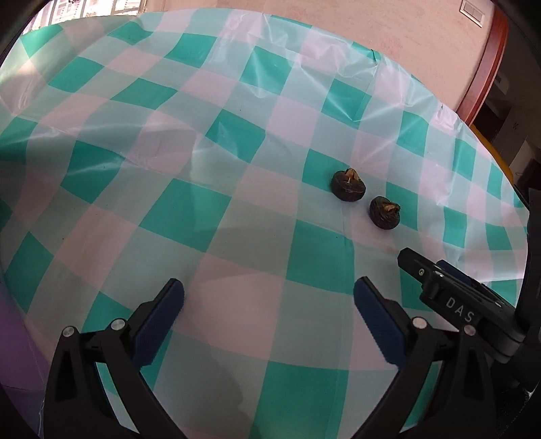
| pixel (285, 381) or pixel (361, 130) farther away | Pixel (361, 130). |
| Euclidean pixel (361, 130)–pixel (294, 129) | 0.095 meters. |
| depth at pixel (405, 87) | 0.197 meters. |
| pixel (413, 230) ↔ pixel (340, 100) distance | 0.193 meters. |
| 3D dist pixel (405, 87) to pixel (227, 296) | 0.326 meters. |
